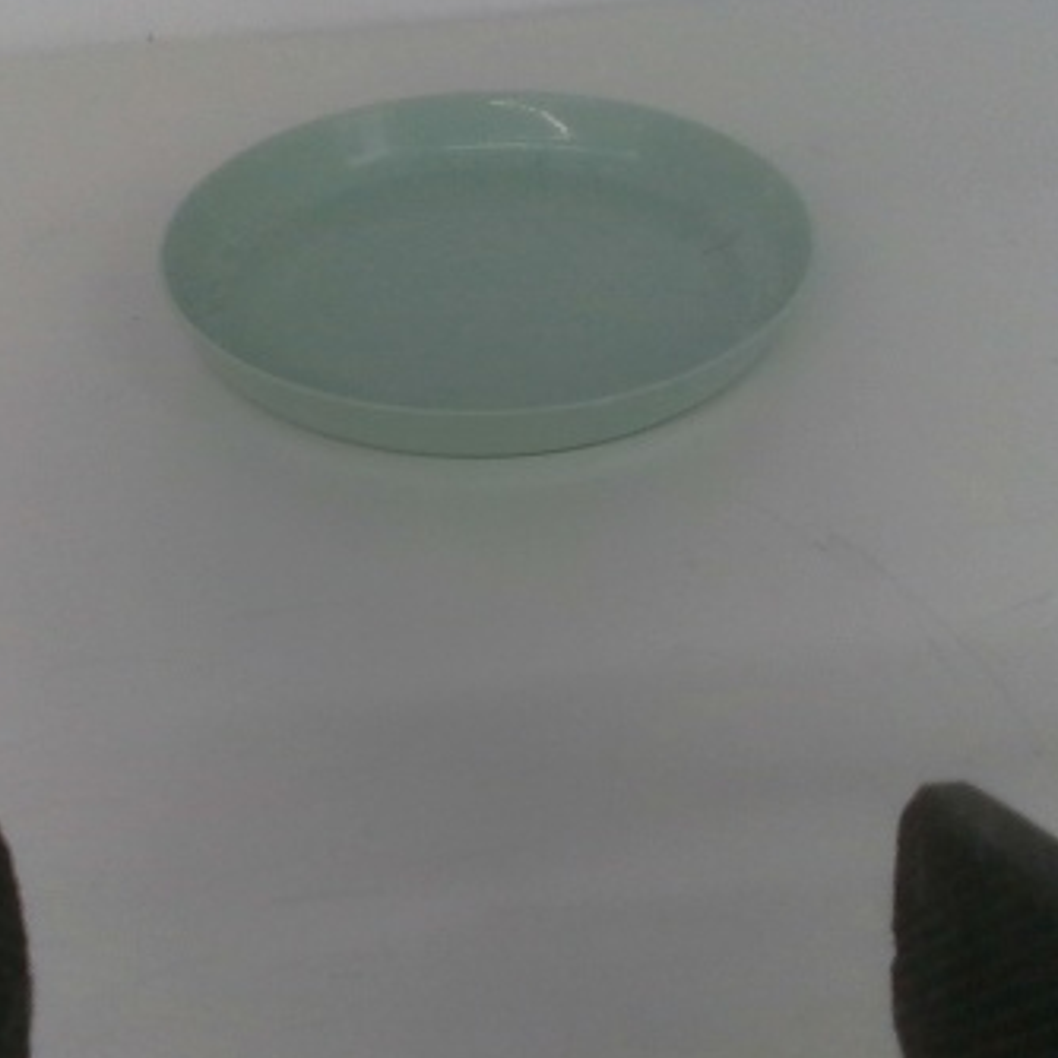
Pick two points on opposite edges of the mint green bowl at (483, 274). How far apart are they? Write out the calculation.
Physical size ≈ 18.3 cm
Opposite edges: (166, 274), (803, 274)
Apparent size = 803 - 166 = 637 px
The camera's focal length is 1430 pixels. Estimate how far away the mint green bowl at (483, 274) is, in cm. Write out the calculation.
Distance = focal length * physical size / apparent size = 1430 * 18.3 / 637 = 41.1 cm
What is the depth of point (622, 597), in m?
0.321
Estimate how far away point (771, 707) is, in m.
0.293
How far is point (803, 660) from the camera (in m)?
0.303
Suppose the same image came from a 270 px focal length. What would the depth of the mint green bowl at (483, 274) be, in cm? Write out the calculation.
Distance = focal length * physical size / apparent size = 270 * 18.3 / 637 = 7.8 cm
